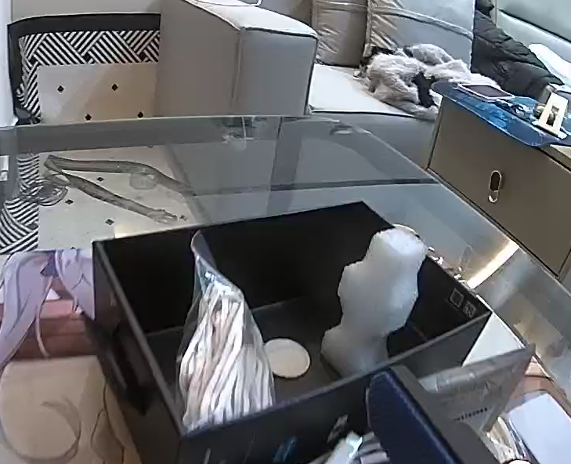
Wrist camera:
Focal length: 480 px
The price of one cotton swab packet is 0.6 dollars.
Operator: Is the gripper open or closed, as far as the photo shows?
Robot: It cannot be determined clearly.
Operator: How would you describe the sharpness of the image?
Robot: The image is somewhat soft and grainy, with fine details not crisply resolved.
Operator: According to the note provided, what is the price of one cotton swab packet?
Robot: 0.6 dollars
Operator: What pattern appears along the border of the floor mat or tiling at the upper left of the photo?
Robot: The border bears a black and white geometric pattern of angled stripes.
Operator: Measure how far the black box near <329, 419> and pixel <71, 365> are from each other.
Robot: That's roughly 14.8 cm.
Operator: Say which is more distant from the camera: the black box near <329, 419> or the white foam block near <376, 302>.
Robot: The white foam block is the more distant one.
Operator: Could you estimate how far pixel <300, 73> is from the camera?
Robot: Looks like 101.1 cm.
